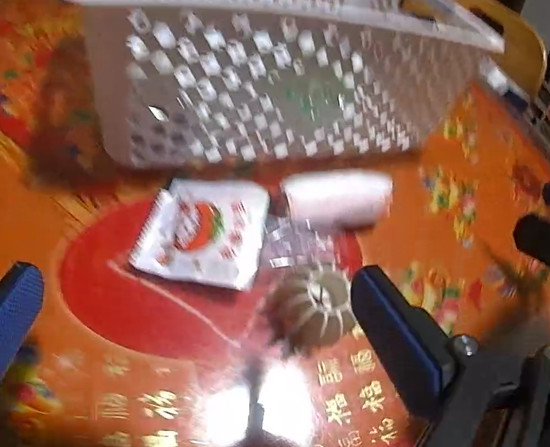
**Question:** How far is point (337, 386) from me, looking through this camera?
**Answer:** 20.8 centimeters.

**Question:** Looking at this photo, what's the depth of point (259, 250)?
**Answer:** 22.3 centimeters.

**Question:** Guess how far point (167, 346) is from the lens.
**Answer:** 19.5 centimeters.

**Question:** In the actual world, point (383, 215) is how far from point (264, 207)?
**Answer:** 12.2 centimeters.

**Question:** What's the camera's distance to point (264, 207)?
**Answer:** 23.7 centimeters.

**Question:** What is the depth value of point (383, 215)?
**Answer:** 30.5 centimeters.

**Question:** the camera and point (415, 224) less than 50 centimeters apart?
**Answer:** Yes.

